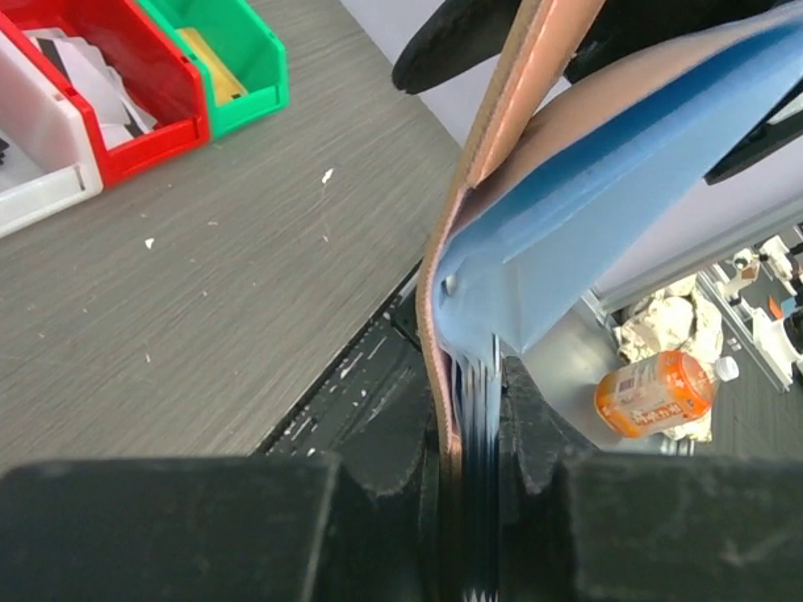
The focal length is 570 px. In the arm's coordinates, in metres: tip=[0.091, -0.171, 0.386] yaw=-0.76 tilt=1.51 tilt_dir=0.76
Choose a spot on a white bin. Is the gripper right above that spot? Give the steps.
White bin: at (46, 175)
Where the gripper would land: (96, 556)
Error right in the image ≈ -0.128 m
Error up in the image ≈ 0.238 m
Image right, in the arm's axes = (cos(yaw), sin(yaw)) = (cos(-0.76), sin(-0.76)) = (0.725, -0.689)
Image up, in the arm's axes = (-sin(yaw), cos(yaw)) = (0.689, 0.725)
Move = error right × image right + error up × image up = -0.128 × (0.725, -0.689) + 0.238 × (0.689, 0.725) = (0.071, 0.261) m
Target = tip + move = (0.091, -0.171) + (0.071, 0.261) = (0.162, 0.090) m
Distance to move = √(0.071² + 0.261²) = 0.270 m
Lined up (within 0.02 m)? 0.270 ≥ 0.02, so no
